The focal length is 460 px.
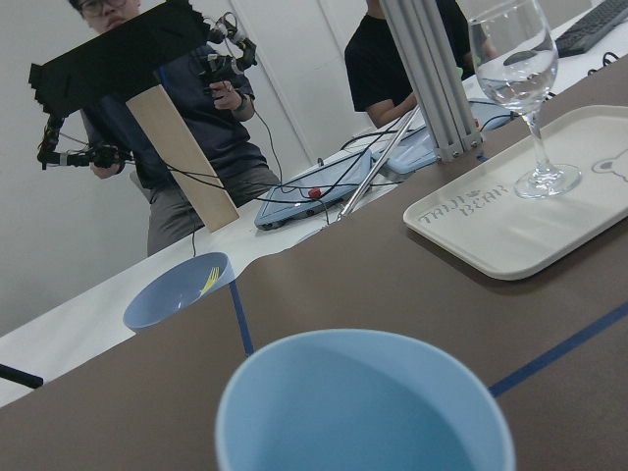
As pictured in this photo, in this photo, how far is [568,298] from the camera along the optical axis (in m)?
0.36

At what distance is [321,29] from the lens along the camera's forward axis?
244.9 centimetres

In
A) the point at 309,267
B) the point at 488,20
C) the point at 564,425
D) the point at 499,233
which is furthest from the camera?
the point at 309,267

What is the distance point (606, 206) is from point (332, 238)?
1.085ft

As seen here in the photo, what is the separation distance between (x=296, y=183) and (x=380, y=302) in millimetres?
758

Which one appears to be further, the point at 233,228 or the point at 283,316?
the point at 233,228

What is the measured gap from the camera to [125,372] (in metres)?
0.58

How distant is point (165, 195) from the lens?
1.51 m

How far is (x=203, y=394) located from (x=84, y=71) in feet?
2.98

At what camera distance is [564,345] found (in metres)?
0.33

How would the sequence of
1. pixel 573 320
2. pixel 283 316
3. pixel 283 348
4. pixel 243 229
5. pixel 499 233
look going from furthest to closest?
pixel 243 229 > pixel 283 316 > pixel 499 233 > pixel 573 320 > pixel 283 348

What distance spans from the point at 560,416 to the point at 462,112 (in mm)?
482

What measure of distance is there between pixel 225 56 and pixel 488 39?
98.4cm

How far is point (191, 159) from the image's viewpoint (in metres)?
1.18

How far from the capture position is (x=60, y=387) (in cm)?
62.3

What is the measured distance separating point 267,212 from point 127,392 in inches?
24.16

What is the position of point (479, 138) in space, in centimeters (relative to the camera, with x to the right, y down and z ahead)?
(24.5, -14.8, 68.0)

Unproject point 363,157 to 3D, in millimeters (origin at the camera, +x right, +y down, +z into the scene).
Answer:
(120, -197, 1116)

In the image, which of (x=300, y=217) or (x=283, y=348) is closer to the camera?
(x=283, y=348)

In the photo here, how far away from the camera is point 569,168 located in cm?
52.2

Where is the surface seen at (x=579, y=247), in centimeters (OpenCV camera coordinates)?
(23.8, 0.9, 41.0)

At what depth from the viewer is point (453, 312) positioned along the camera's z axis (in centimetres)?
41.0

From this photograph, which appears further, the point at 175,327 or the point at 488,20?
the point at 175,327
